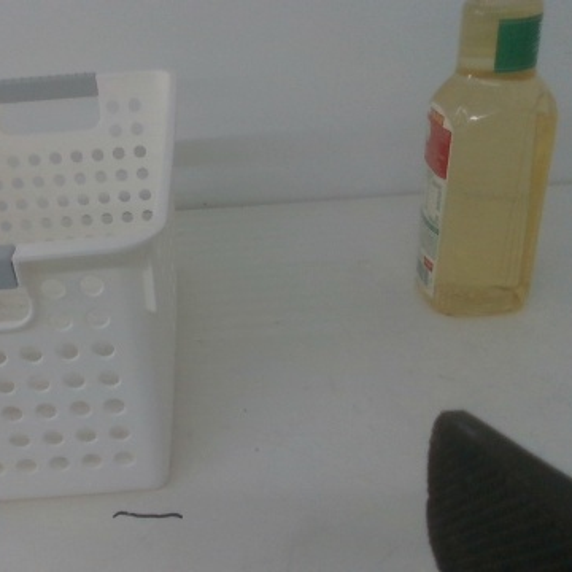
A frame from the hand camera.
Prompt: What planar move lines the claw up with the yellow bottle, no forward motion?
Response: 15 cm to the right, 1 cm up

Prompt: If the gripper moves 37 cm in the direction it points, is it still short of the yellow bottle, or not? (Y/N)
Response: N

